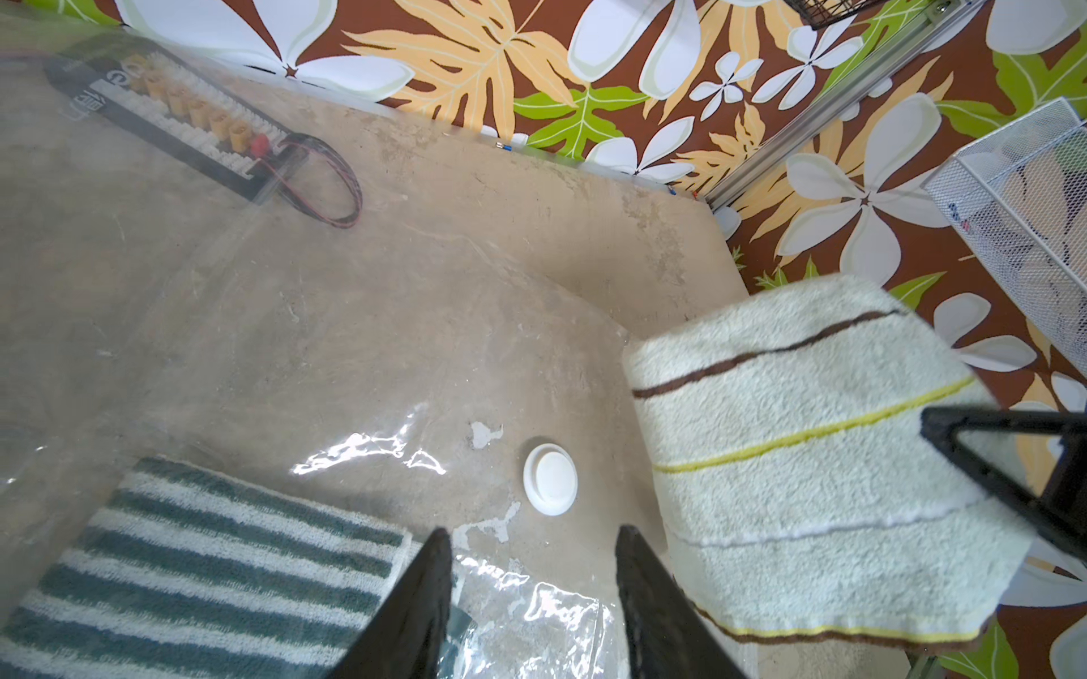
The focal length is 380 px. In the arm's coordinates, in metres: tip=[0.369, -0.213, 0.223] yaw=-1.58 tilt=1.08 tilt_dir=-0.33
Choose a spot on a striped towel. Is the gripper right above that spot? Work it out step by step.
Striped towel: at (213, 576)
Going straight down, the gripper lands at: (389, 560)
Offset right in the picture ~ -0.083 m
Offset up in the picture ~ -0.007 m
Picture right, in the arm's axes = (cos(yaw), sin(yaw)) = (cos(-1.58), sin(-1.58)) = (-0.009, -1.000)
Picture up, in the arm's axes = (-sin(yaw), cos(yaw)) = (1.000, -0.009)
Move = offset right * picture right + offset up * picture up = -0.083 * (-0.009, -1.000) + (-0.007) * (1.000, -0.009) = (-0.006, 0.083) m
New position = tip + move = (0.369, -0.213) + (-0.006, 0.083) = (0.363, -0.130) m
Length of the move = sqrt((-0.006)**2 + 0.083**2) = 0.083 m
Lined up (within 0.02 m)? 0.083 >= 0.02, so no
